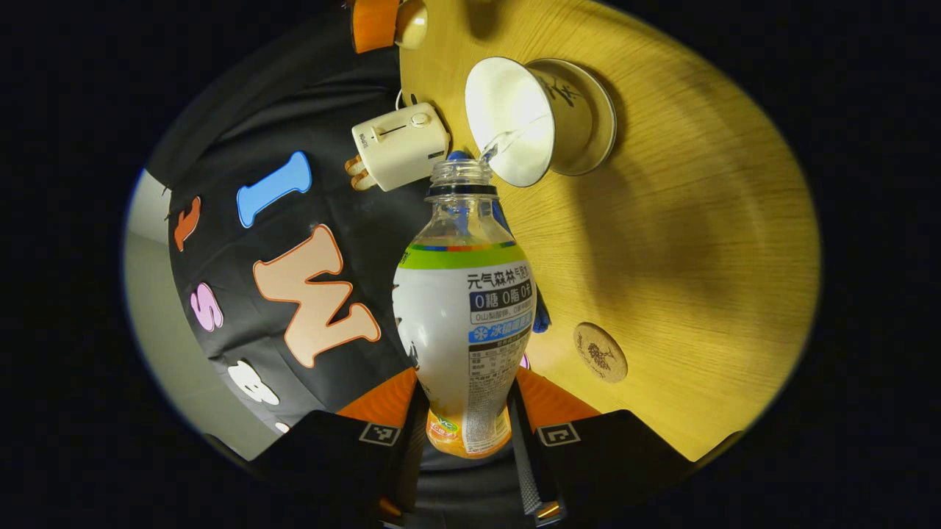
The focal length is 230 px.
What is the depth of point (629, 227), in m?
0.123
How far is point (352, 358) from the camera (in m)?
0.522
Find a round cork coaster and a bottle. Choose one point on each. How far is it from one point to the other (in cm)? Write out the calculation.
Round cork coaster: at (603, 344), depth ≈ 20.3 cm
Bottle: at (462, 283), depth ≈ 7.1 cm
Difference across the image ≈ 16.0 cm
Depth difference = 20.3 − 7.1 = 13.2 cm
Straight-line distance = √(difference across the image² + depth difference²) = √(16.0² + 13.2²) = 20.7 cm
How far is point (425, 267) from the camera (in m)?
0.076
